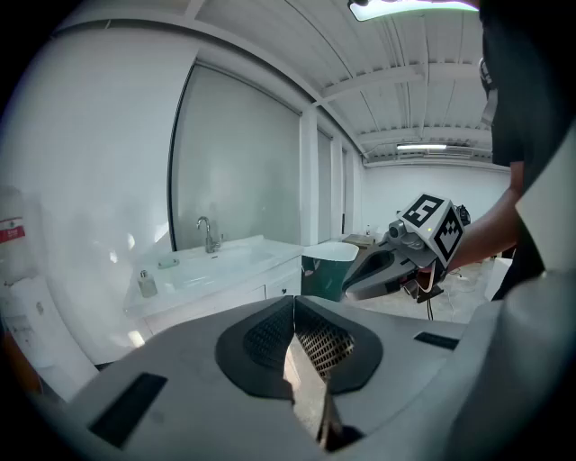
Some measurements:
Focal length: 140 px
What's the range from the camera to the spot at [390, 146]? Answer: About 2949mm.
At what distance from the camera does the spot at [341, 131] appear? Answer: About 2422mm.
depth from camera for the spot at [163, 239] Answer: About 635mm.
